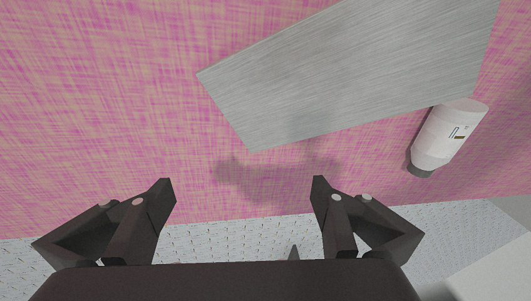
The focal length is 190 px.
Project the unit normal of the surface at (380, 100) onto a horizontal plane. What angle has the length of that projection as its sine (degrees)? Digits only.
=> 16
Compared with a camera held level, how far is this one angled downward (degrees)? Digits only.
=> 51
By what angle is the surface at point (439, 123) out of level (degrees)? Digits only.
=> 77
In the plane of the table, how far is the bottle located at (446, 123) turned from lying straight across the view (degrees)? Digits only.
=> 88
